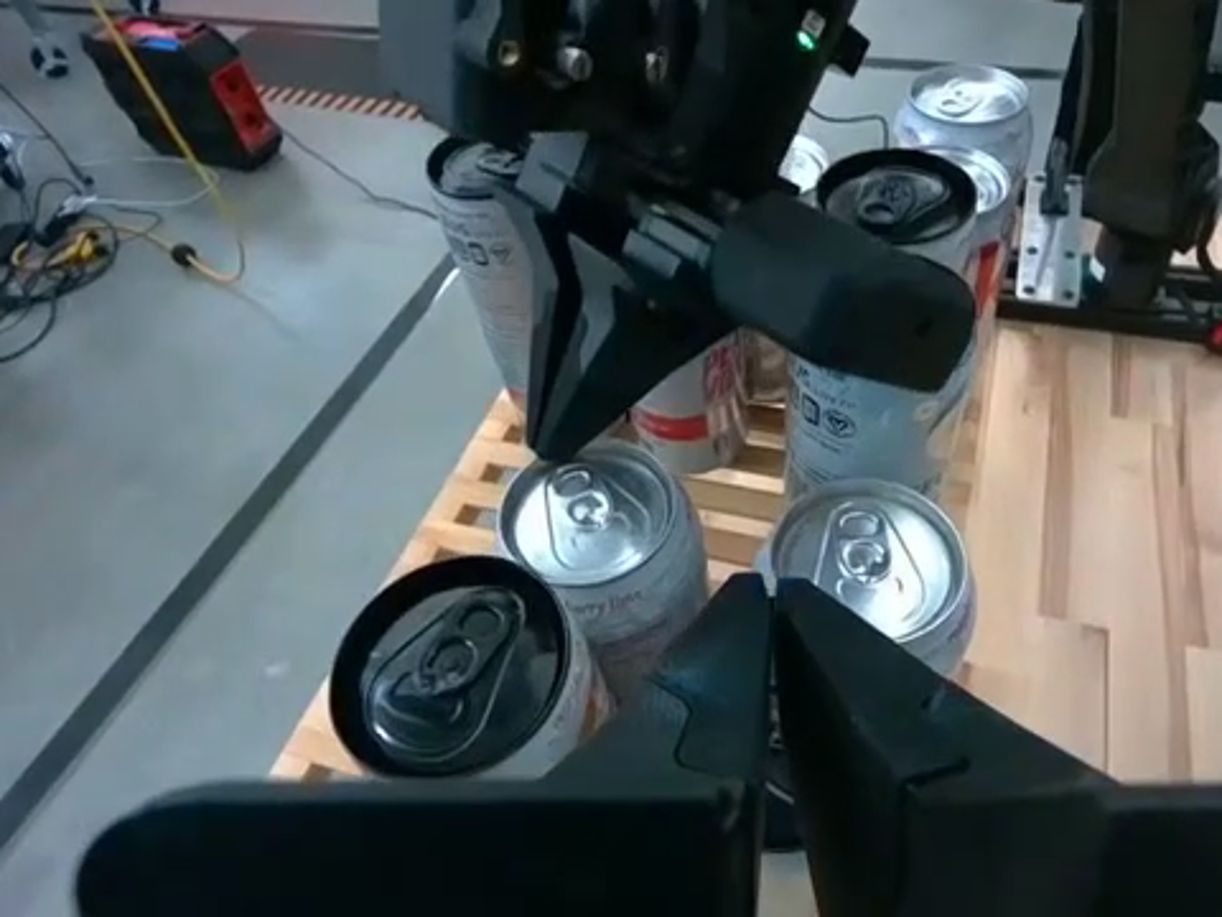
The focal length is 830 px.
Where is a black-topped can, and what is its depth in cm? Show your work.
Location: (469, 696)
Edge pixels: (334, 668), (594, 668)
Size in pixels = 594 - 334 = 260 px
True size: about 5.8 cm
Distance from the camera = focal length * true size / size in pixels = 830 * 5.8 / 260 = 18.5 cm
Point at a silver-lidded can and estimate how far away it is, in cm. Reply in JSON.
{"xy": [474, 169], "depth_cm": 31.7}
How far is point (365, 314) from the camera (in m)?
2.104
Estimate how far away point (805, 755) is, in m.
0.085
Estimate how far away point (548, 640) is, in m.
0.186
